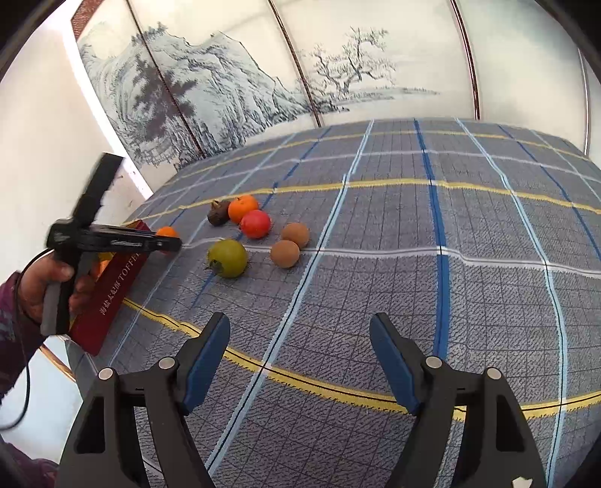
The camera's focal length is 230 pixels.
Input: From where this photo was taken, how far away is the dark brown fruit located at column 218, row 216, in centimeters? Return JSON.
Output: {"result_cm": 29.0}
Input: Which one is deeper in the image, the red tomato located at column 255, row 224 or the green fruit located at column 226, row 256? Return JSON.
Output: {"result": "red tomato"}
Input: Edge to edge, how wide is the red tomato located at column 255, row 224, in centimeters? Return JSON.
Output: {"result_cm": 3.1}
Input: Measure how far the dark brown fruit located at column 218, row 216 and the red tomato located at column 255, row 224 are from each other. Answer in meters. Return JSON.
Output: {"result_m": 0.088}
